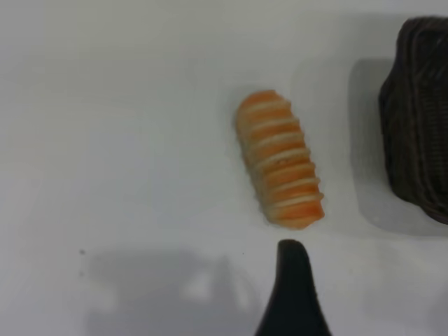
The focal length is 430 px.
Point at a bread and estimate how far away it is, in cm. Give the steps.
Location: (281, 168)
Endpoints: (254, 93), (302, 228)
Span in the image = sqrt((302 - 254)^2 + (228 - 93)^2) = 143 px
Physical span: about 14.4 cm
Depth = focal length * physical span / span in the image = 430 * 14.4 / 143 = 43.3 cm
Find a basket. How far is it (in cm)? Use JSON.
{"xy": [419, 119], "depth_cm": 37.8}
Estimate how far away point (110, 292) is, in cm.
40.1
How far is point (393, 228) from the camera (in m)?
0.453
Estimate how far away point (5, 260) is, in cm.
39.6
